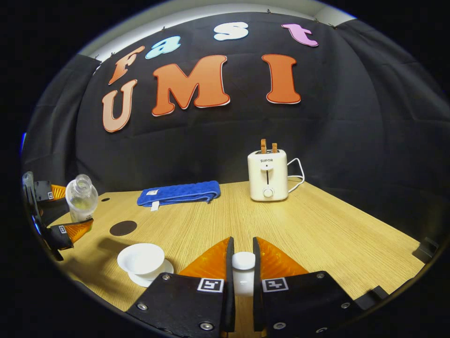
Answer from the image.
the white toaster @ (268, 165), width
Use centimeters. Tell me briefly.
Measured across, the white toaster @ (268, 165) comes to 12.0 cm.

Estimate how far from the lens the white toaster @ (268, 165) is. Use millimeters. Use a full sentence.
From where the picture was taken, the white toaster @ (268, 165) is about 437 mm away.

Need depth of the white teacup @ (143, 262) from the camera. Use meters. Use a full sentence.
In this image, the depth of the white teacup @ (143, 262) is roughly 0.131 m.

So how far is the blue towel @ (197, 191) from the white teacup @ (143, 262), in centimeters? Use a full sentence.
The blue towel @ (197, 191) and the white teacup @ (143, 262) sit about 43.4 cm from each other.

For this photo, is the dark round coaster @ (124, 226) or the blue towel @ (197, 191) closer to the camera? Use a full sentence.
Checking the dark round coaster @ (124, 226) against the blue towel @ (197, 191), the one with less depth is the dark round coaster.

